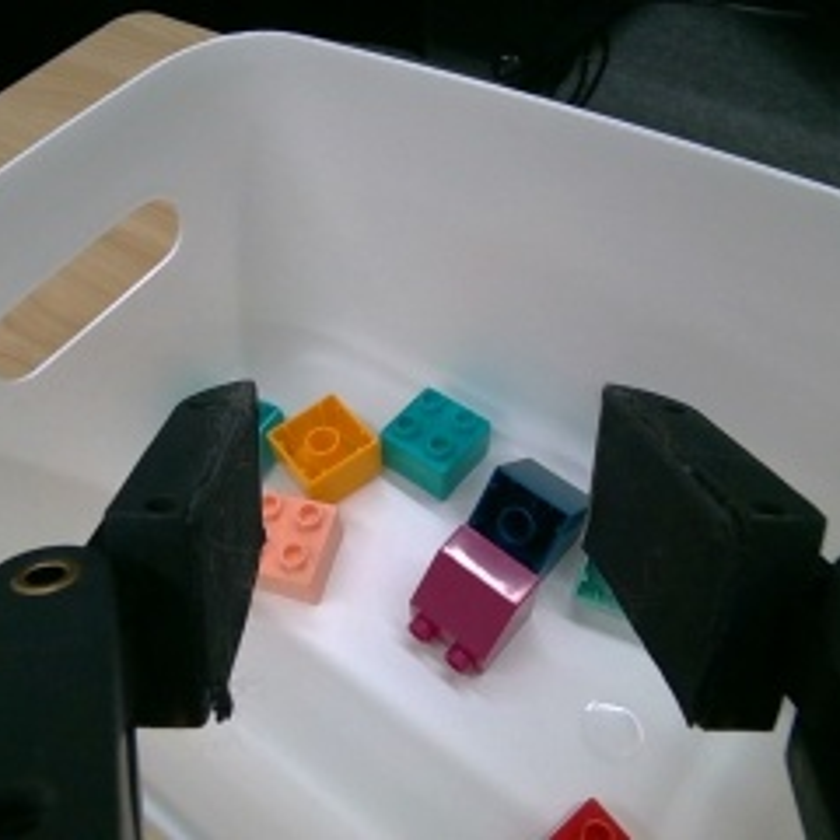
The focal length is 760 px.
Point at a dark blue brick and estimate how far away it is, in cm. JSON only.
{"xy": [526, 512], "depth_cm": 26.4}
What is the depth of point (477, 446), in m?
0.292
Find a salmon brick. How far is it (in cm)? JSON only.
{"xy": [302, 537], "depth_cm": 27.0}
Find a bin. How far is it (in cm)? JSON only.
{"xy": [677, 173], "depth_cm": 19.0}
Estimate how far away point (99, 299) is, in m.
0.397
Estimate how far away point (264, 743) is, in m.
0.252
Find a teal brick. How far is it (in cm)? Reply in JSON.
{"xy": [435, 439], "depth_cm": 28.7}
